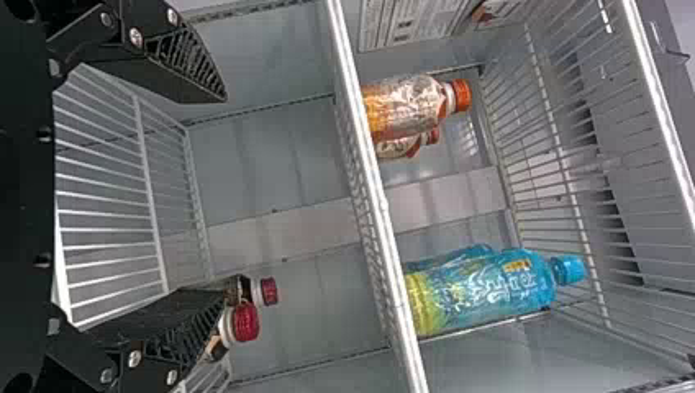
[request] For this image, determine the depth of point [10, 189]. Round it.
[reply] 7 cm.
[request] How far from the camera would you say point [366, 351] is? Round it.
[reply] 62 cm.
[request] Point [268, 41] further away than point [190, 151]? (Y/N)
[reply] N.
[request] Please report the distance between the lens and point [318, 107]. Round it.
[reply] 67 cm.
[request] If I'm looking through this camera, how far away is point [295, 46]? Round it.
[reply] 47 cm.
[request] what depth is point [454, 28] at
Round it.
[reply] 51 cm.
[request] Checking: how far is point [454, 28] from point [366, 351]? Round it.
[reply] 54 cm.
